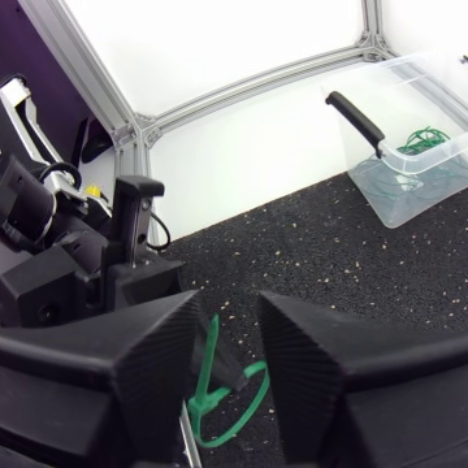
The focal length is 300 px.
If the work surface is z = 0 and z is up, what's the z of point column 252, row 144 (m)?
0.000 m
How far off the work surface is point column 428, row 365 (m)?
0.343 m
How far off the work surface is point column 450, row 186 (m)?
0.018 m
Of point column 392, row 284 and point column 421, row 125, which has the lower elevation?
point column 392, row 284
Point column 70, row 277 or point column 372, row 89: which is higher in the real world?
point column 70, row 277
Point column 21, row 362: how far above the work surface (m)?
0.364 m
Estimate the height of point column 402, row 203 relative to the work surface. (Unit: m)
0.031 m
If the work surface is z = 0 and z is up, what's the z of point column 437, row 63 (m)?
0.160 m
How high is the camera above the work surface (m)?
0.392 m
